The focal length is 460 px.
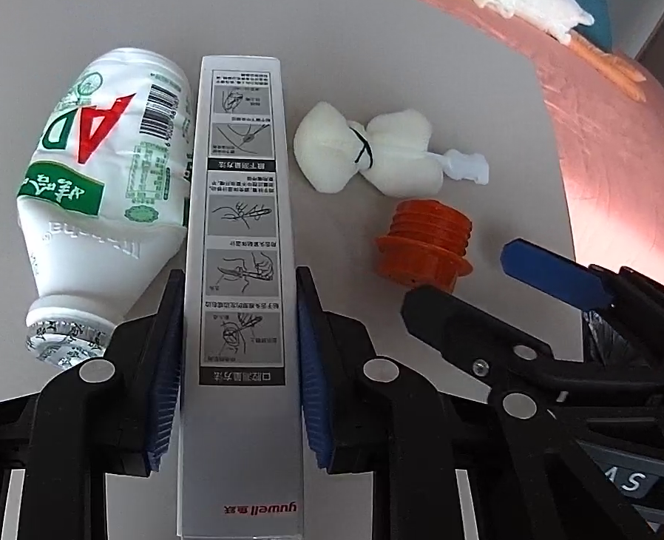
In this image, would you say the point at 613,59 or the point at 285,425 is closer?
the point at 285,425

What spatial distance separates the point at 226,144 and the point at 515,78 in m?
0.370

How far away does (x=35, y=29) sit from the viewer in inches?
8.28

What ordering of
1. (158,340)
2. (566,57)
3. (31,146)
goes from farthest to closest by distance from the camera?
(566,57), (31,146), (158,340)

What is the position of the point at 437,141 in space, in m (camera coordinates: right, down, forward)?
(0.070, -0.080, 0.283)

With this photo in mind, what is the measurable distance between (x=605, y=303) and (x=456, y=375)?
74mm

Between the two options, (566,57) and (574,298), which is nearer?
(574,298)

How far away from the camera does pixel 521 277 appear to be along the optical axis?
21.0cm

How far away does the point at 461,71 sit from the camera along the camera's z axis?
1.155 feet

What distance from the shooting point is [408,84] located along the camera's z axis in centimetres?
30.8

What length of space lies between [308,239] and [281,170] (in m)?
0.086

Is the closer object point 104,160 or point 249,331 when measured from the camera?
point 249,331

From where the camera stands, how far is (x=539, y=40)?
1.336 metres

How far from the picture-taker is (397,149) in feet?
0.729

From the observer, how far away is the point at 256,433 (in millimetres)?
96

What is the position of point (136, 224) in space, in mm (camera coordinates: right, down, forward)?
(-68, -15, 148)

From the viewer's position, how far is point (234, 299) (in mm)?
105

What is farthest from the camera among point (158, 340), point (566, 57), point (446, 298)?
point (566, 57)

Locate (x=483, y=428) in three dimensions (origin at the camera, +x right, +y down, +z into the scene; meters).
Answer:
(0.029, 0.031, 0.080)

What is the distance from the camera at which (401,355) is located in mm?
195

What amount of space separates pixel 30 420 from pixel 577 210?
1.074m

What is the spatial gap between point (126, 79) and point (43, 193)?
0.065m

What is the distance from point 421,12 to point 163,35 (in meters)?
0.269
